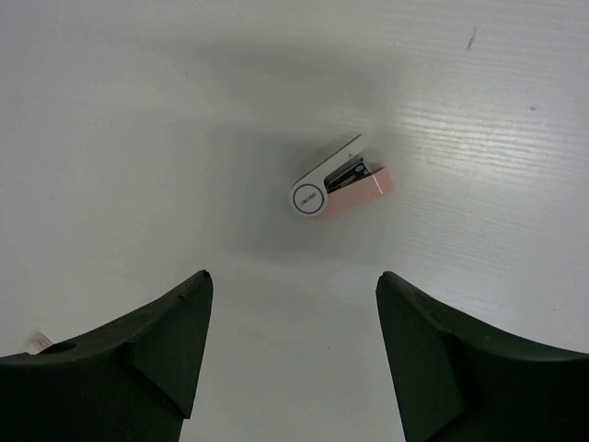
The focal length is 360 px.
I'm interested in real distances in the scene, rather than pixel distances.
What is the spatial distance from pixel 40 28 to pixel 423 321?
33.9 cm

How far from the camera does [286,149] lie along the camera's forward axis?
262mm

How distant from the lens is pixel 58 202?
315 mm

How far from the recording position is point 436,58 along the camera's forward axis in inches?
8.95

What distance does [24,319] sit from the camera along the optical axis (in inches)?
14.33

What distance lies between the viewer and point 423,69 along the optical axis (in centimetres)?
23.0

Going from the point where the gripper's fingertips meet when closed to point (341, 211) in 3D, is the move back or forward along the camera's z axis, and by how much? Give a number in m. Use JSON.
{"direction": "forward", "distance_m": 0.096}

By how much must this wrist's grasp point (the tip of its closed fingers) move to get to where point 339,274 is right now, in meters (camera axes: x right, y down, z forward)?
(0.032, 0.017, 0.134)

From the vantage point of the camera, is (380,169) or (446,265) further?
(446,265)

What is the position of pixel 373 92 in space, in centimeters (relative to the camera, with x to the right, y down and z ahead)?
(4.8, -8.8, 24.0)

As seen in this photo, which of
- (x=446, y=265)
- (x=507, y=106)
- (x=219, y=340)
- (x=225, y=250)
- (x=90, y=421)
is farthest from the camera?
(x=219, y=340)

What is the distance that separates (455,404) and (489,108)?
8.23 inches

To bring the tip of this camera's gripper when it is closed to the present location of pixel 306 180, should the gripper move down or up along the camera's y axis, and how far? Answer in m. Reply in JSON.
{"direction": "up", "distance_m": 0.052}

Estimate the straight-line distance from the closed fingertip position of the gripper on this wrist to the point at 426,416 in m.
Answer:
0.071

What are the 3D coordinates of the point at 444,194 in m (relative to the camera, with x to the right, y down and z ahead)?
(0.099, -0.021, 0.250)

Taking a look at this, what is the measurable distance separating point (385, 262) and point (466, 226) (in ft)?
0.205

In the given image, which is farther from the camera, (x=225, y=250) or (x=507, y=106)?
(x=225, y=250)

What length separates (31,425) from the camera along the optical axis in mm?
53

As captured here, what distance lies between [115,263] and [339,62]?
252 mm

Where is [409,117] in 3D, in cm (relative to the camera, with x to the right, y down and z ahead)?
(7.2, -7.2, 24.0)

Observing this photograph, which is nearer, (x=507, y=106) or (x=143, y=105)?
(x=507, y=106)

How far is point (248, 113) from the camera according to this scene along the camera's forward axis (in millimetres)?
260

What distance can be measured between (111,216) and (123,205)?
1.7 cm

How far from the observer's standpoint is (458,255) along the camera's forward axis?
26.0 cm

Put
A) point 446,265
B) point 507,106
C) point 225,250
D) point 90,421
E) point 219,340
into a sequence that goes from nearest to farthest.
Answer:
point 90,421 → point 507,106 → point 446,265 → point 225,250 → point 219,340

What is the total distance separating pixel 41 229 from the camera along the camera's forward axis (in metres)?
0.327
